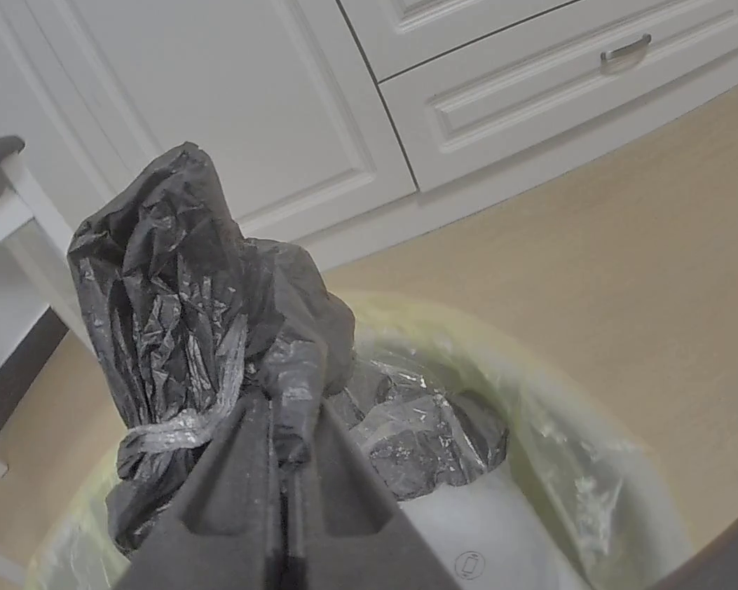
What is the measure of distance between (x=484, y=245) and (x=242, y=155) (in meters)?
0.384

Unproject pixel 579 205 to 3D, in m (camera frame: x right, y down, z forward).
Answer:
(0.322, -0.118, 0.521)

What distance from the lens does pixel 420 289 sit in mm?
534

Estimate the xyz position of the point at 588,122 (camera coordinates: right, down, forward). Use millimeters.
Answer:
(371, -252, 525)

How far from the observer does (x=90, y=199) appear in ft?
1.576

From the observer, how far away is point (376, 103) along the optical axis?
18.05 inches

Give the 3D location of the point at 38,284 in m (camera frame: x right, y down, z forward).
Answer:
(-0.648, 0.017, 0.540)

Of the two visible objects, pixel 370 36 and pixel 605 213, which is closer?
pixel 370 36

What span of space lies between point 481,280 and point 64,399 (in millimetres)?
816

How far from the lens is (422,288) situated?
0.533 metres

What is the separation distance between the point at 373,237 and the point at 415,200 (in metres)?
0.093

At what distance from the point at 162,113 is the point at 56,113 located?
7.62 inches

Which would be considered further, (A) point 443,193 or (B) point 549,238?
(A) point 443,193

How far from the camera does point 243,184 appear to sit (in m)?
0.509

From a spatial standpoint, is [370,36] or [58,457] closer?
[370,36]

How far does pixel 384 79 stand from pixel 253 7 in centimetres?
20.1

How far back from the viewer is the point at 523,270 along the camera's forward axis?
48.4cm

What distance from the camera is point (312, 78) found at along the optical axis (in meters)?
0.422

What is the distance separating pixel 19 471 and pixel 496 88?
103.6 centimetres

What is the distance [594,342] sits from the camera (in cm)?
37.6

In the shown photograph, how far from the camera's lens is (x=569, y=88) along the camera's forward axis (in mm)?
479
